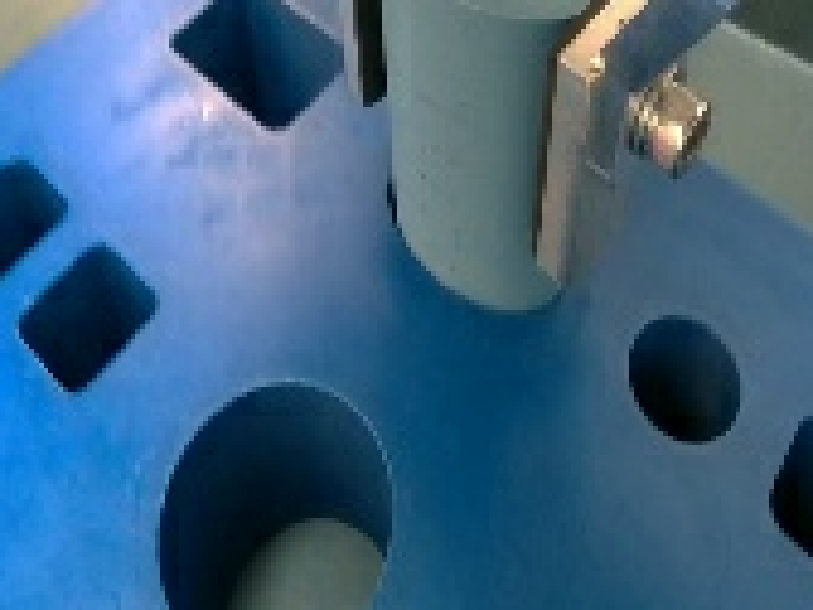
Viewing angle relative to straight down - 36 deg
